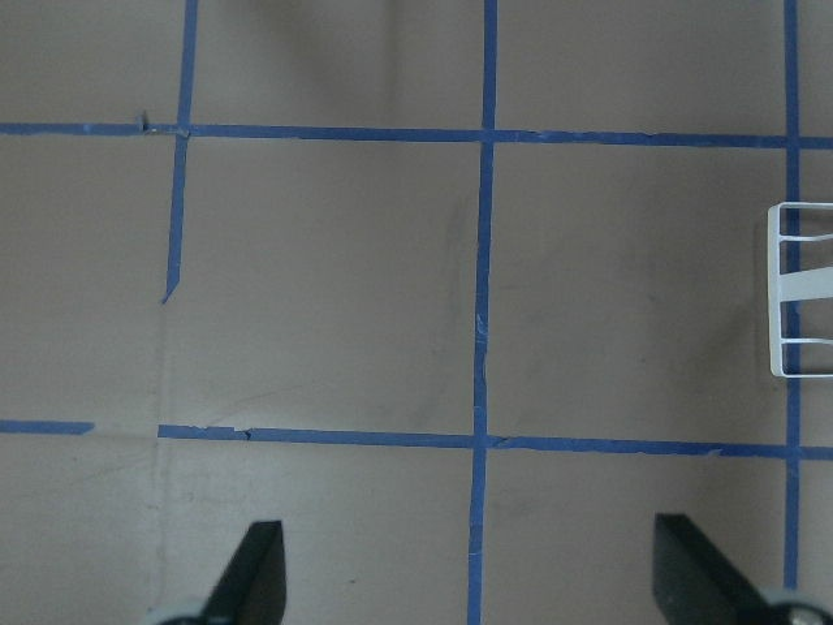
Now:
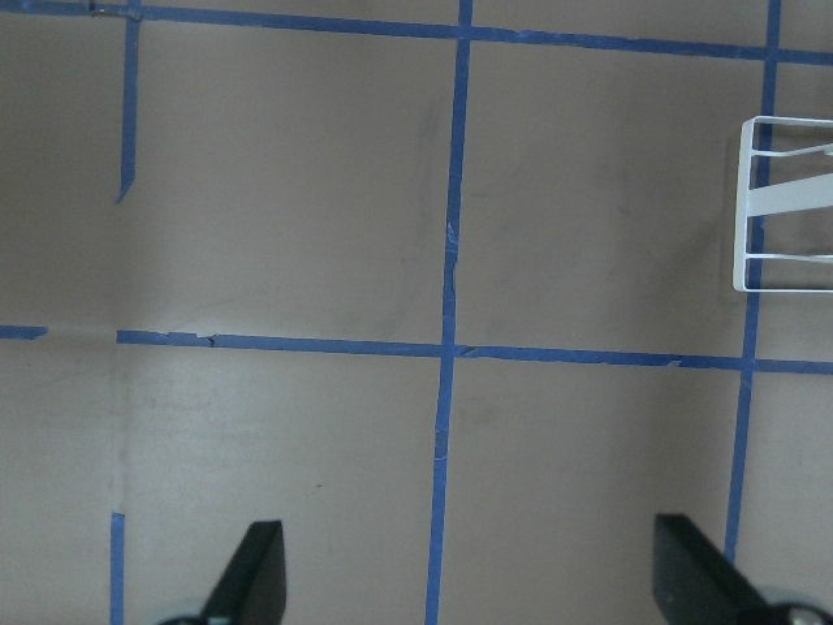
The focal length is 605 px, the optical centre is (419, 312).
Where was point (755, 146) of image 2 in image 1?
[783, 231]
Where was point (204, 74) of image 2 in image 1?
[245, 183]
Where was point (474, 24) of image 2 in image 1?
[497, 127]
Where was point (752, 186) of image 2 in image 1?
[783, 271]
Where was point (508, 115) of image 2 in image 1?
[532, 210]
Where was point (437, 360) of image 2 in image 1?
[470, 451]
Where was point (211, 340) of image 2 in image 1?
[247, 434]
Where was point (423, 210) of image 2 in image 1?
[452, 303]
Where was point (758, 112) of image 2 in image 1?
[783, 198]
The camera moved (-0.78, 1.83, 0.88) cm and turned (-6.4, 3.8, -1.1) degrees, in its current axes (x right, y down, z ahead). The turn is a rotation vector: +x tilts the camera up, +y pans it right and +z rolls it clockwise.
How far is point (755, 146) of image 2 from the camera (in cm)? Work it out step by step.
Same point in image 1: (783, 231)
Lens distortion: small
Without the rotation = (783, 231) rotated by (6.4, -3.8, 1.1) degrees = (739, 172)
Disparity in y = 172 - 146 = 26 px
Pixels from centre = 172 - 312 = -140 px
Depth = (focal length * move down - pixels from centre * move ahead) / disparity = (605 * 1.83 - (-140) * 0.88) / 26 = (1107.15 - (-123.2)) / 26 = 1230.35 / 26 = 47.3 cm
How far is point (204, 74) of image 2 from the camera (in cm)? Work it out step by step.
Same point in image 1: (245, 183)
Lens distortion: small
Without the rotation = (245, 183) rotated by (6.4, -3.8, 1.1) degrees = (198, 103)
Disparity in y = 103 - 74 = 29 px
Pixels from centre = 103 - 312 = -209 px
Depth = (focal length * move down - pixels from centre * move ahead) / disparity = (605 * 1.83 - (-209) * 0.88) / 29 = (1107.15 - (-183.92)) / 29 = 1291.07 / 29 = 44.5 cm
